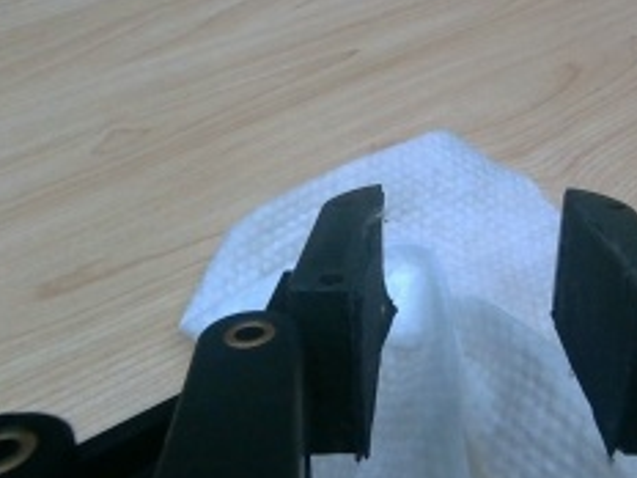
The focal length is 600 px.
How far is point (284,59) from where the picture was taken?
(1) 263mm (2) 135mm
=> 1
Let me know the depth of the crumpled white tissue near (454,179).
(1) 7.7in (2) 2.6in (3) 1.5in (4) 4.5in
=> 1
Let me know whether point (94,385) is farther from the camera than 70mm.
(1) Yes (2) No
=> 1
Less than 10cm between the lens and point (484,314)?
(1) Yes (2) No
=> 2
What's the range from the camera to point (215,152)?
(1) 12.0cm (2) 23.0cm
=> 2
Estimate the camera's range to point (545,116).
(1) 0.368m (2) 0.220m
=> 2
